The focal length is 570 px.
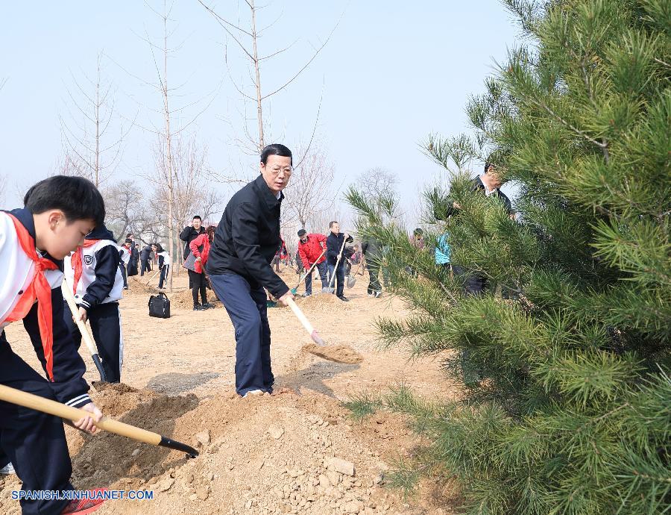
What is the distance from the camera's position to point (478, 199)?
2.46 metres

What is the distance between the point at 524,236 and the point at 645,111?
65 cm

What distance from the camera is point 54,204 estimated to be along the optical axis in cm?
240

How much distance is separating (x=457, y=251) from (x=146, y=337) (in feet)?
23.7

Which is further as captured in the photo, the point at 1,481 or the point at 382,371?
the point at 382,371

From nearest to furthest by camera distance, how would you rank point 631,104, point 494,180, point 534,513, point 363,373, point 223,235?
point 631,104, point 534,513, point 494,180, point 223,235, point 363,373

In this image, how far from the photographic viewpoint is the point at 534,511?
2.11 metres

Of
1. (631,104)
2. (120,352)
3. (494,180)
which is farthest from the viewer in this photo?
(120,352)

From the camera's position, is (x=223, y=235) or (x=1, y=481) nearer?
(x=1, y=481)

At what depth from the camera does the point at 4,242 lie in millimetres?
2250

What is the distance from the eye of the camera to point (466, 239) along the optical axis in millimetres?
2465

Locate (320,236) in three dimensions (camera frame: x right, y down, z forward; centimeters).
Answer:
(-39, -54, 1450)

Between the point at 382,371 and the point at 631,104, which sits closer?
the point at 631,104

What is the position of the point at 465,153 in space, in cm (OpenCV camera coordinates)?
(57, -46, 252)

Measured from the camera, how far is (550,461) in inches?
78.2

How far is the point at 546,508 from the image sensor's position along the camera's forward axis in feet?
6.55

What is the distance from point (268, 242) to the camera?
395cm

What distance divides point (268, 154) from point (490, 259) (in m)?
1.94

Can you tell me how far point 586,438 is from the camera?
5.86ft

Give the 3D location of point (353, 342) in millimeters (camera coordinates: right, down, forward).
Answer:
(226, 1103, 7402)

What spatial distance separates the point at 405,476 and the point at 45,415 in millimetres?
1575

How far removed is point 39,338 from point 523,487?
2139 millimetres

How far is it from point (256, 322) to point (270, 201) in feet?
2.61
